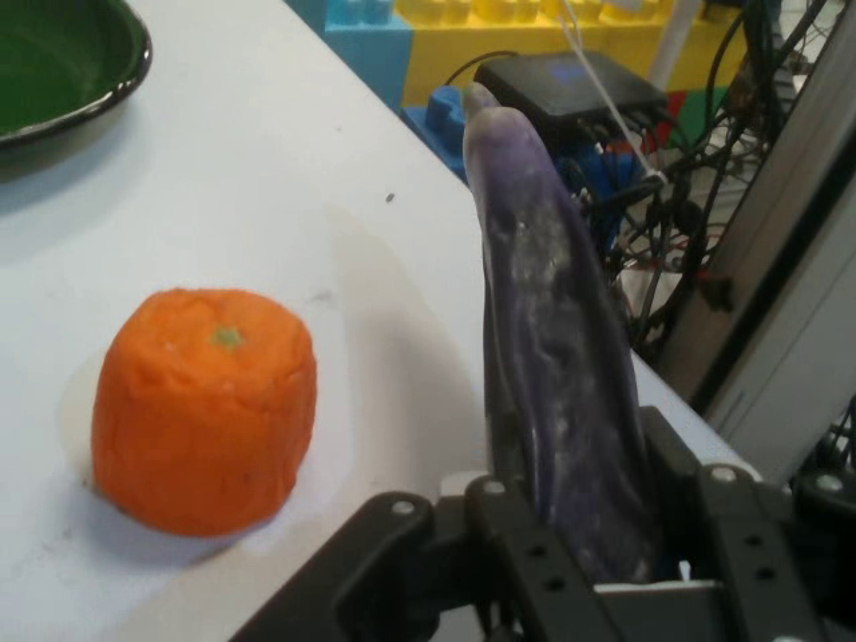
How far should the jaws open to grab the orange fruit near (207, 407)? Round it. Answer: approximately 6 centimetres
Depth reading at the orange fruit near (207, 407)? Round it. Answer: approximately 20 centimetres
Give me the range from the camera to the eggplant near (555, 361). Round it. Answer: approximately 17 centimetres
